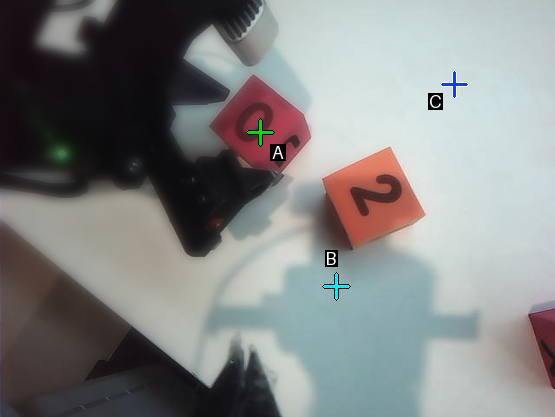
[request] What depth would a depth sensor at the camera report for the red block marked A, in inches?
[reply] 11.1
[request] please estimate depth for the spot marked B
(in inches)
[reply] 12.0
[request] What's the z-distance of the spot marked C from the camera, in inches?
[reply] 12.4
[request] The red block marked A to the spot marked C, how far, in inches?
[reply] 6.4
